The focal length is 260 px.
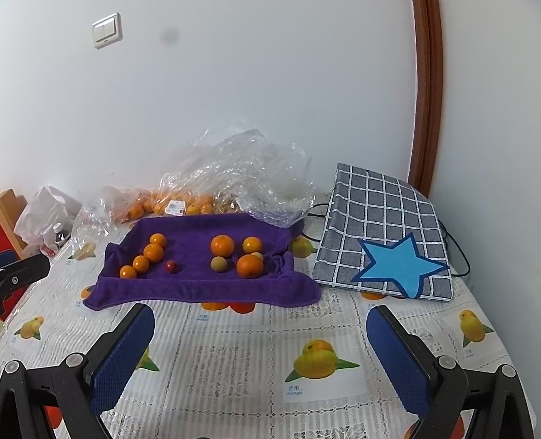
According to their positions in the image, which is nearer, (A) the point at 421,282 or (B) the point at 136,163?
(A) the point at 421,282

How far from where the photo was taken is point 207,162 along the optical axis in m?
0.629

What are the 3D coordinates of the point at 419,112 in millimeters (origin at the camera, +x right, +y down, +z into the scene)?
(391, -284, 548)

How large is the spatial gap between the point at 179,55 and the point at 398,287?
66.7cm

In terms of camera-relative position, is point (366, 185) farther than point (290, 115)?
No

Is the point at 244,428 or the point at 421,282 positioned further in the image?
the point at 421,282

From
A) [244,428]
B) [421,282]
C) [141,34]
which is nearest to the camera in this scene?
[244,428]

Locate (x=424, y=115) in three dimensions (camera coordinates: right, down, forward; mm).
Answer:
(396, -272, 534)

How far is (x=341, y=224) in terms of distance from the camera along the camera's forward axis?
47.1cm

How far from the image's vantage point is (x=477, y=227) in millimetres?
416

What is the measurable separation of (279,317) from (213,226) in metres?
0.265

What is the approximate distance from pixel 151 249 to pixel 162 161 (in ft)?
1.031

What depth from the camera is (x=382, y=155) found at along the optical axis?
25.34 inches

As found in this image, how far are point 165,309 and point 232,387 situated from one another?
0.172 meters

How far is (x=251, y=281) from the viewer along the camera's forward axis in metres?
0.356

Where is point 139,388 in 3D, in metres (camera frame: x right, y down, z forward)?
(-0.160, 0.205, 0.233)

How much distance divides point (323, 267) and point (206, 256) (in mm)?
213

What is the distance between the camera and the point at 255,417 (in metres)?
0.213

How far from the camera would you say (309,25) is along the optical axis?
1.546 ft

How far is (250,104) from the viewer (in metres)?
0.582

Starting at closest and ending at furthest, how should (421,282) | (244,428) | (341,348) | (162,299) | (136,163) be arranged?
(244,428), (341,348), (421,282), (162,299), (136,163)

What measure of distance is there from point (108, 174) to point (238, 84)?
1.549 feet

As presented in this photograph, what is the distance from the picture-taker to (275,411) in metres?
0.218
